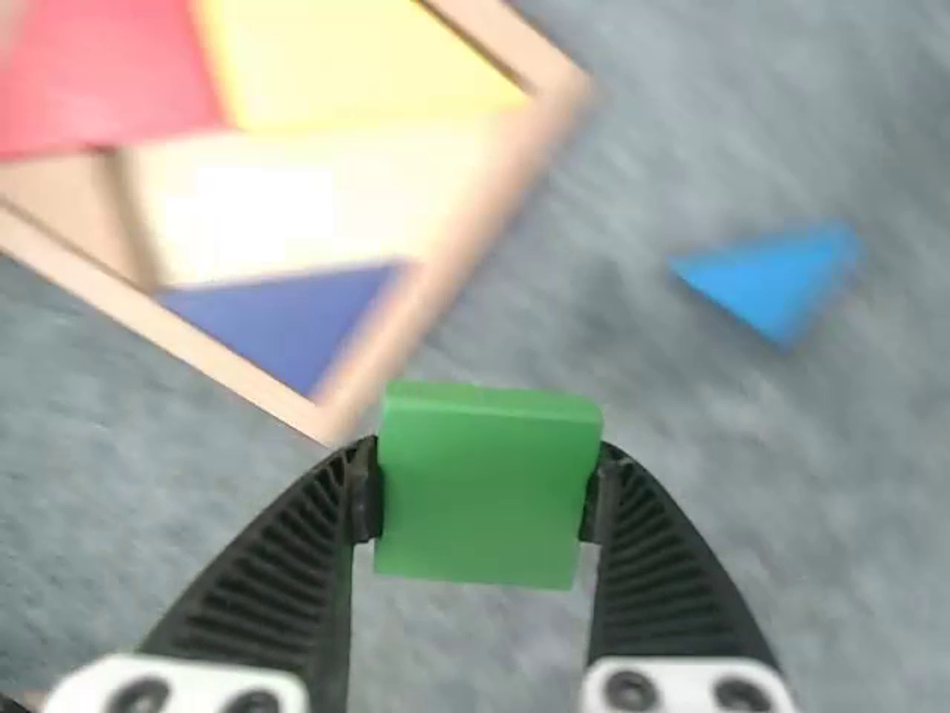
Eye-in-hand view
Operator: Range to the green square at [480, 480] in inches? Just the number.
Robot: 4.9
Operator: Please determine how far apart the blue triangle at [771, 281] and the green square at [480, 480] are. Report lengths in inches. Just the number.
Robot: 4.3
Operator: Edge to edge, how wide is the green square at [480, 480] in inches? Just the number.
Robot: 1.5
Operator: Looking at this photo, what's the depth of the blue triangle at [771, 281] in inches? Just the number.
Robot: 7.3
